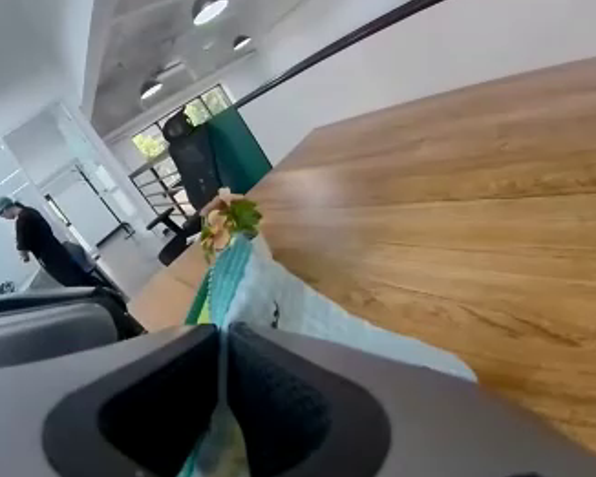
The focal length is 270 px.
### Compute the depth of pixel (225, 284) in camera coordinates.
13 cm

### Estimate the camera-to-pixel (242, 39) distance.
541 cm

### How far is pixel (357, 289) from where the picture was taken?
35 cm

